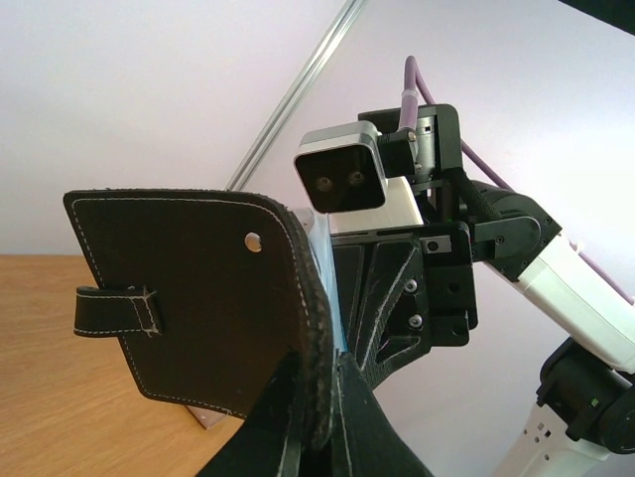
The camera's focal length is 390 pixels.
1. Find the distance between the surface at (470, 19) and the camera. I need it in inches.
Approximately 30.7 in.
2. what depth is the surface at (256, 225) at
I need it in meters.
About 0.109 m.
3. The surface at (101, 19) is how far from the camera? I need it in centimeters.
The camera is 52.0 cm from the surface at (101, 19).
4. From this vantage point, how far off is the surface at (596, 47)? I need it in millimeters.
Roughly 700 mm from the viewpoint.
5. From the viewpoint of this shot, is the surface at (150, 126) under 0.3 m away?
no
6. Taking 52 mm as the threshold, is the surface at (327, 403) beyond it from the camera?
yes
